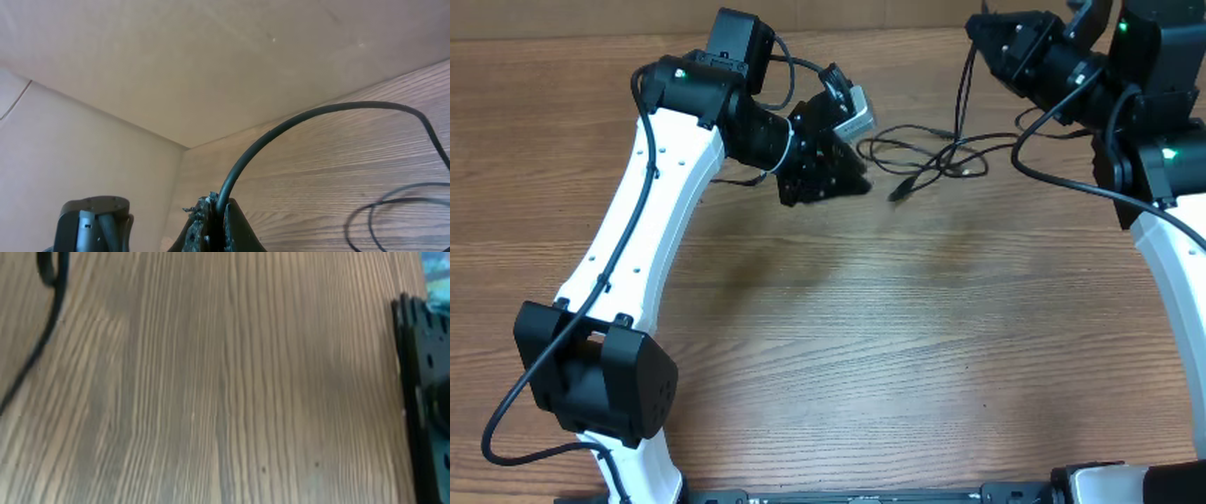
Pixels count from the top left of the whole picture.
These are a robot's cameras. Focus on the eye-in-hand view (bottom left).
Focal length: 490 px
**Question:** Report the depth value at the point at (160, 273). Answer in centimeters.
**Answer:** 46.6 centimeters

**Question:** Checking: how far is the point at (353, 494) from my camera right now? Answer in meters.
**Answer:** 0.447 meters

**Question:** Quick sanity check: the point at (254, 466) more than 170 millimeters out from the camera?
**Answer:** yes

